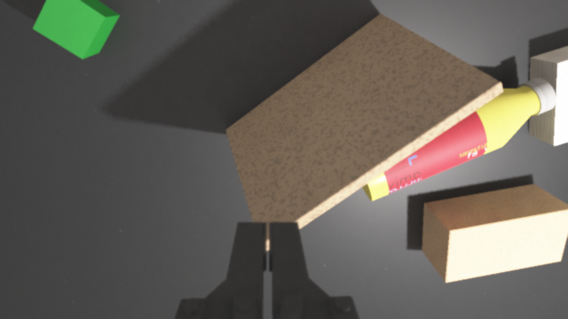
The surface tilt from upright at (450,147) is 82 deg.
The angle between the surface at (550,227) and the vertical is 90 deg.
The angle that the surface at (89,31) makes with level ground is 0 deg.
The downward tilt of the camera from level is 65 deg.
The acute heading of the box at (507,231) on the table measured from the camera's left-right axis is 7 deg.
